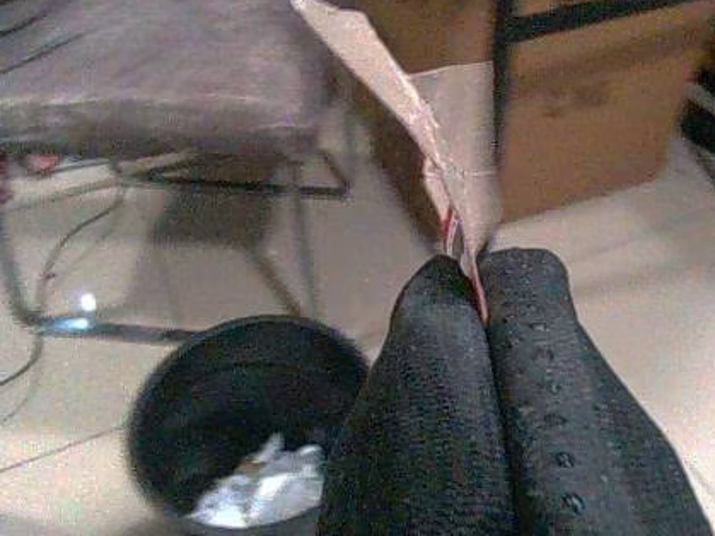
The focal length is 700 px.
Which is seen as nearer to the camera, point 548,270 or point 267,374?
point 548,270

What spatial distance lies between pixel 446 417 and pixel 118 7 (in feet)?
3.34

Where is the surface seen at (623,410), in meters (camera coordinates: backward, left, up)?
(-0.064, -0.025, -0.013)

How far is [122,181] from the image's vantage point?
4.352 feet

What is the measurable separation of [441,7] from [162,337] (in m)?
0.62

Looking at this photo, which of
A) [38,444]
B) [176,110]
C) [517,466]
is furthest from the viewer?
[38,444]

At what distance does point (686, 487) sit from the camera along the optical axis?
6.0 centimetres

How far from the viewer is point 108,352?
1.06m

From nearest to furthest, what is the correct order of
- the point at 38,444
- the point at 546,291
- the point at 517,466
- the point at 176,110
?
the point at 517,466, the point at 546,291, the point at 176,110, the point at 38,444

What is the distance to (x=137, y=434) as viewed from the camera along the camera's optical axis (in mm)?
708

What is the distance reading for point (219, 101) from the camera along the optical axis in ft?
2.55

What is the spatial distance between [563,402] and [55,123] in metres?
0.84

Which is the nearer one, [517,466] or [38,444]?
[517,466]

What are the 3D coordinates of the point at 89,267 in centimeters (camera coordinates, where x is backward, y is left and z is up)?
(-118.3, 43.8, 0.2)

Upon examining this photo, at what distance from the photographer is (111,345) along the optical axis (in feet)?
3.52

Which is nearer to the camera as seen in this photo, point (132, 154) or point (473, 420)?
point (473, 420)

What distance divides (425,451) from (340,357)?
714mm

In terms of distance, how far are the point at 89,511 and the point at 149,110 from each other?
1.646ft

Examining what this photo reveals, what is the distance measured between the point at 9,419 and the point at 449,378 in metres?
1.06

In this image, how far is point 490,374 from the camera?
2.75 inches

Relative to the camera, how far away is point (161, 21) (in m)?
0.92

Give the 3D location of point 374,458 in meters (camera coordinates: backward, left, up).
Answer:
(-0.062, -0.002, -0.017)

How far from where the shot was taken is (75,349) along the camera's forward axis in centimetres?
107.0
